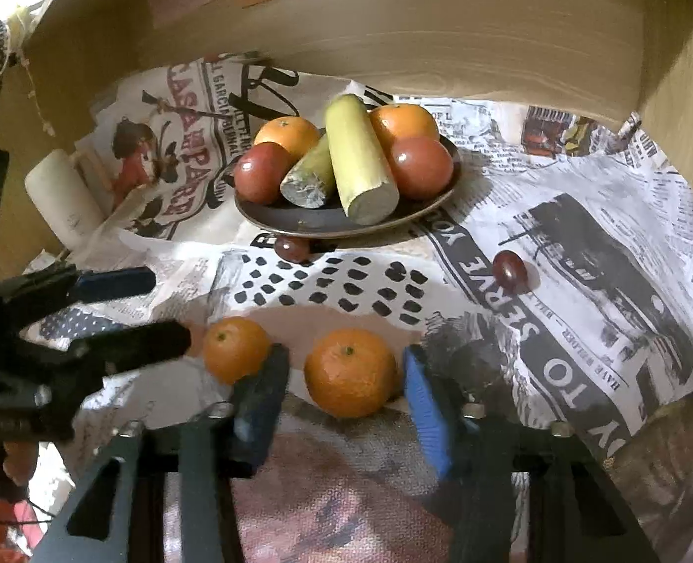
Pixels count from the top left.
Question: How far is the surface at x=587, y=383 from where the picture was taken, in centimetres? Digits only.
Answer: 10.4

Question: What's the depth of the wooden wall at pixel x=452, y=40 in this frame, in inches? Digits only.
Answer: 10.1

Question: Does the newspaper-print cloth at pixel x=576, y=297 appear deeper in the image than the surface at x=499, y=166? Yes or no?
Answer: No.

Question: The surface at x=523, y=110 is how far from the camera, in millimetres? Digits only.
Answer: 280

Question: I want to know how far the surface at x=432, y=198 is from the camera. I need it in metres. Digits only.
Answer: 0.196

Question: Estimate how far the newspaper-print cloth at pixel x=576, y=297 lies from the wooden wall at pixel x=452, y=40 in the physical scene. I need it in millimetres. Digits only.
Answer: 310

